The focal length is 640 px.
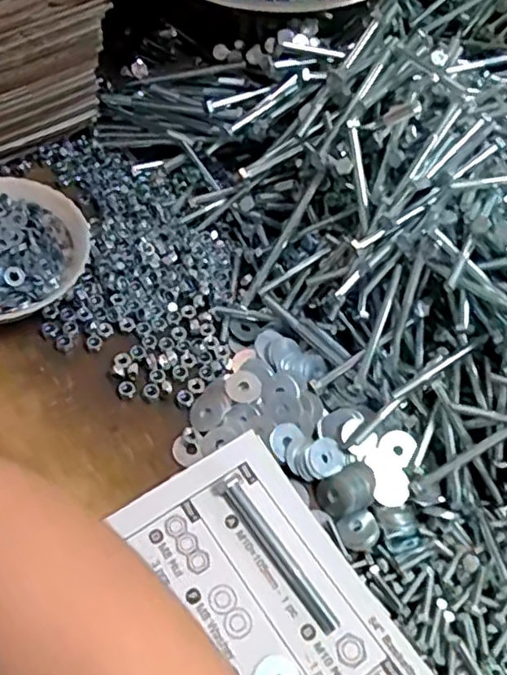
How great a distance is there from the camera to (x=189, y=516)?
0.420 m

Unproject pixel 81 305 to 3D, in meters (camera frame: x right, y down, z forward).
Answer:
(-0.140, -0.026, 0.517)

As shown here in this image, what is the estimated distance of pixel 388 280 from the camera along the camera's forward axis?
488 millimetres

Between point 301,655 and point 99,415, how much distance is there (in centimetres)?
21.1

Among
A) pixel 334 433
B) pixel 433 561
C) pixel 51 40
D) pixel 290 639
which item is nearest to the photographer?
pixel 290 639

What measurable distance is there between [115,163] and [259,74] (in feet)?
0.545

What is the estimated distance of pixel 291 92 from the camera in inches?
23.13

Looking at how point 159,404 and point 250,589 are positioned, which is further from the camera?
point 159,404

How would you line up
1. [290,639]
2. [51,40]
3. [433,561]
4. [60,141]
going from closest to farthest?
[290,639], [433,561], [51,40], [60,141]

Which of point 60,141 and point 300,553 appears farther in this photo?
point 60,141

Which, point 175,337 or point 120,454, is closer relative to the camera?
point 120,454

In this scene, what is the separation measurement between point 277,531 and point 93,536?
189 millimetres

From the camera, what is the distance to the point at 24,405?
463 mm

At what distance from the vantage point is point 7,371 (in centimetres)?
47.7

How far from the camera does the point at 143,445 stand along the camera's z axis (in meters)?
0.467

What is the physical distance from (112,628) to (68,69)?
499 mm

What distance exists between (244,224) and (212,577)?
0.304m

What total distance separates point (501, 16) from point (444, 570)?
729 millimetres

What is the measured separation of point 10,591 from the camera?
0.236 metres

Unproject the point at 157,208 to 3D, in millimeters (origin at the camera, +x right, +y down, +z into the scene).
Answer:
(-88, -117, 578)

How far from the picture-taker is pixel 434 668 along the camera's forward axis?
0.399m

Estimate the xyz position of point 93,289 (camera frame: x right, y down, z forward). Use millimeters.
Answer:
(-132, -39, 524)

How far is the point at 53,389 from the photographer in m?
0.477
